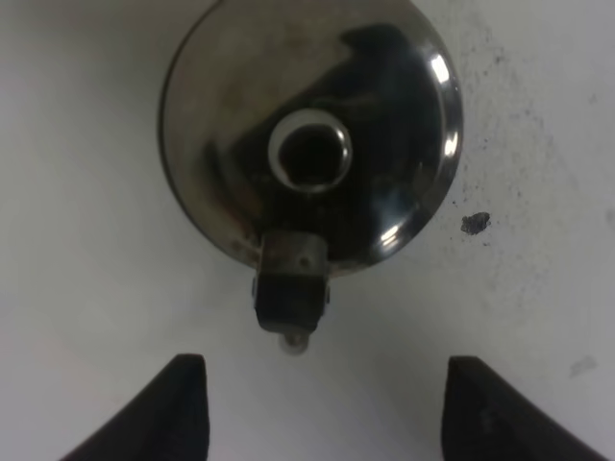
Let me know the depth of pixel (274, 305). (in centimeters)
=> Depth: 16.0cm.
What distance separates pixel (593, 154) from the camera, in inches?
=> Somewhere near 9.3in.
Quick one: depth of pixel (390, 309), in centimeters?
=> 24.7cm from the camera.
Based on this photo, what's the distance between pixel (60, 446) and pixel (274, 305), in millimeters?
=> Best guess: 164mm.
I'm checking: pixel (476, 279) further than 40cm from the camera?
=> no
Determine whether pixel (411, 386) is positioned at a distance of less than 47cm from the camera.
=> yes
